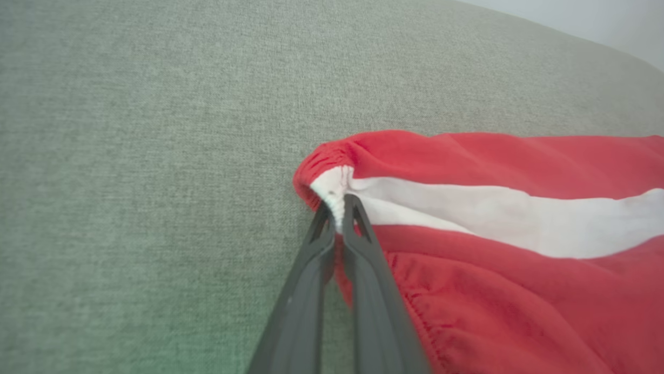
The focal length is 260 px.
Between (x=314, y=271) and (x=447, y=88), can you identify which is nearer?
(x=314, y=271)

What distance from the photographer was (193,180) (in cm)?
10.9

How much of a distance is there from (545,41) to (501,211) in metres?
0.271

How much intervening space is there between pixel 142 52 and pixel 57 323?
12.5cm

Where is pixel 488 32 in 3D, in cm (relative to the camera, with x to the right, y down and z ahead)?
(14.7, -14.6, 24.4)

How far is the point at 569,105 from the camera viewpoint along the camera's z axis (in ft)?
0.708

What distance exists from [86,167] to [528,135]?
24.9cm

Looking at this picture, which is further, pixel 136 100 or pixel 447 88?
pixel 447 88

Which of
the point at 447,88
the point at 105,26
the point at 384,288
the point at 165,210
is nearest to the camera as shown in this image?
the point at 384,288

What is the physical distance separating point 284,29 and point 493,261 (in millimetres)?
174

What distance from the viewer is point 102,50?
127mm

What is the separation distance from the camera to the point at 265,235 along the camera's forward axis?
107mm

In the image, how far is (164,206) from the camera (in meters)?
0.103

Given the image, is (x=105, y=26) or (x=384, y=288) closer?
(x=384, y=288)

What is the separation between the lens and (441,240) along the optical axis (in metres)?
0.115

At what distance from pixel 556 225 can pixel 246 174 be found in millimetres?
163

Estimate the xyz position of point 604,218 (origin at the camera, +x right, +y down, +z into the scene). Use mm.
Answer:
(163, 19, 146)

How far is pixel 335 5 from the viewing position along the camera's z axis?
0.642ft

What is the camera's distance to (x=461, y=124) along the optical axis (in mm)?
165

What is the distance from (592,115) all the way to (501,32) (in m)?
0.116

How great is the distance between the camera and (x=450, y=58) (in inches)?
7.81

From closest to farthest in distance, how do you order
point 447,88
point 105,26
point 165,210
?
point 165,210 → point 105,26 → point 447,88

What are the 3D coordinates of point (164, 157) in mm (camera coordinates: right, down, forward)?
(-71, -13, 111)
